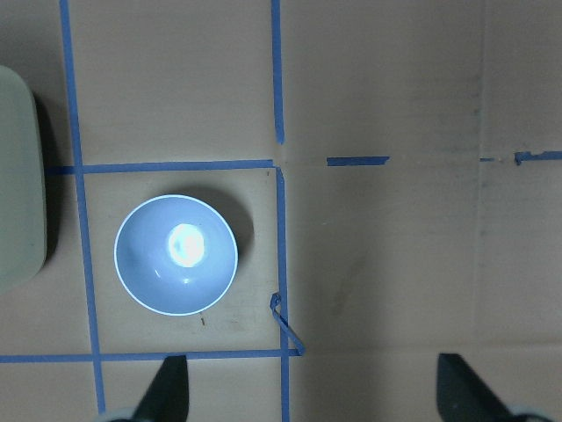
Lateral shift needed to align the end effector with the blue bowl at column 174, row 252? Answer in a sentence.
To line the gripper up with the blue bowl at column 174, row 252, it needs to move 14.7 cm to the left.
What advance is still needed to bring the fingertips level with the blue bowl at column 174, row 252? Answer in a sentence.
Depth-wise, along the approach, the blue bowl at column 174, row 252 lies in front of the fingers by 32.9 cm.
